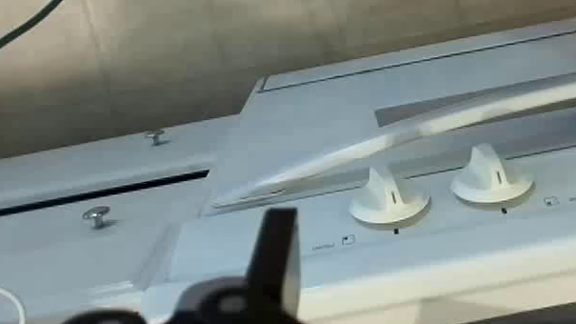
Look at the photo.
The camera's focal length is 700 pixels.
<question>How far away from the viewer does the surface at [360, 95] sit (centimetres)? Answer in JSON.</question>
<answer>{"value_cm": 99.7}</answer>
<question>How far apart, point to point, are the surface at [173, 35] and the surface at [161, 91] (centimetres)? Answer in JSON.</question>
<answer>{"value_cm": 11.3}</answer>
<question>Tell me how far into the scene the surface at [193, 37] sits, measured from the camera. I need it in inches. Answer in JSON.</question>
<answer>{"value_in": 54.3}</answer>
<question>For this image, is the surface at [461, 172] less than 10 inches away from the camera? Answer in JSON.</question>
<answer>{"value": false}</answer>
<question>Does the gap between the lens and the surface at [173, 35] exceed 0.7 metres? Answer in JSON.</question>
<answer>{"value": true}</answer>
